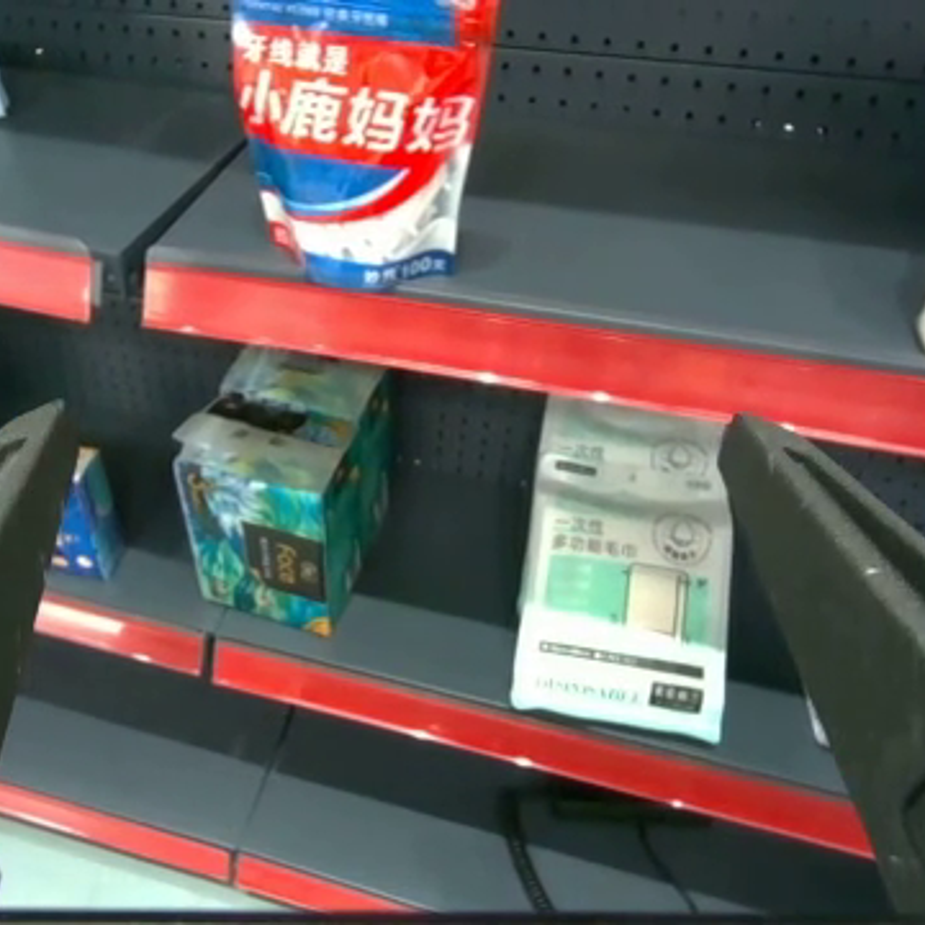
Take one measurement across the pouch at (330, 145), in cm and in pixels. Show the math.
Physical size ≈ 12.1 cm
Edge pixels: (253, 145), (471, 145)
Size in the image = 471 - 253 = 218 px
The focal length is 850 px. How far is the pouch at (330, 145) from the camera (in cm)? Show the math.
Distance = focal length × physical size / size in the image = 850 × 12.1 / 218 = 47.2 cm
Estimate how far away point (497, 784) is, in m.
1.011
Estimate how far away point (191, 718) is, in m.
1.063
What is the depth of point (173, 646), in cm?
76.1
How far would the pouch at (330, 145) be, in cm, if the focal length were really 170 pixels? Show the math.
Distance = focal length × physical size / size in the image = 170 × 12.1 / 218 = 9.4 cm
